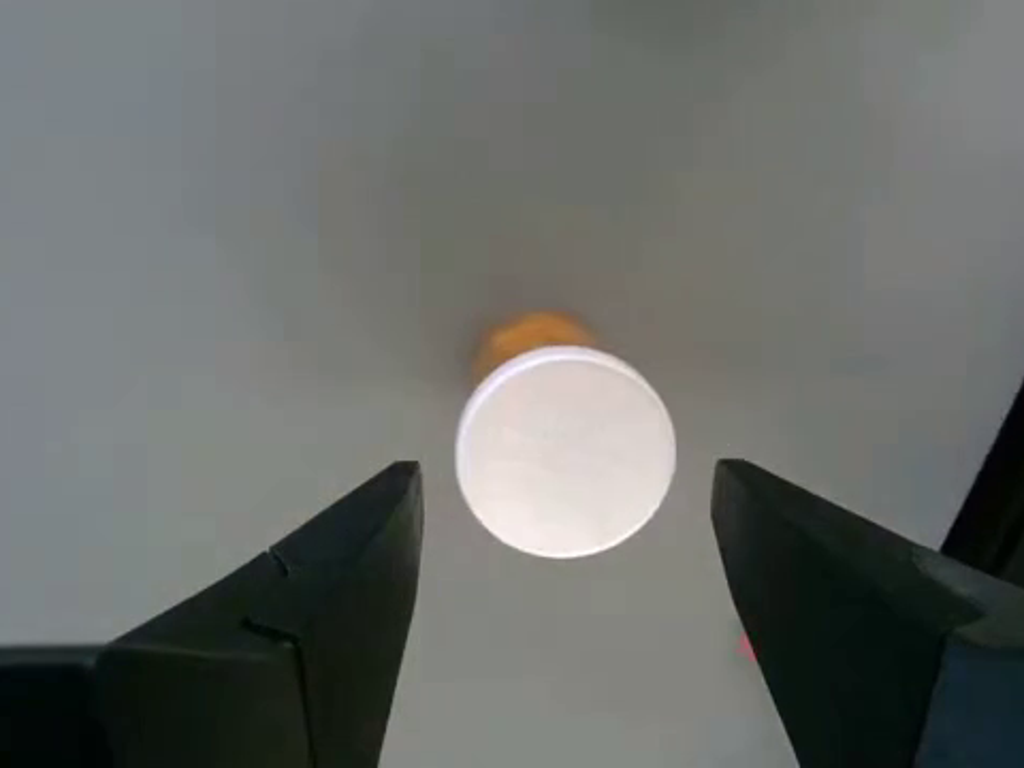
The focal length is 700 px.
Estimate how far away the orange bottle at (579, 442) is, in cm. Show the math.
Actual size ~ 4.6 cm
Edge pixels: (463, 411), (675, 468)
Size in pixels = sqrt((675 - 463)**2 + (468 - 411)**2) = 220 px
Distance = focal length * actual size / size in pixels = 700 * 4.6 / 220 = 14.6 cm
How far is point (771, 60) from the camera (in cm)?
18.2
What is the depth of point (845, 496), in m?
0.214
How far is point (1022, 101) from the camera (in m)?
0.186
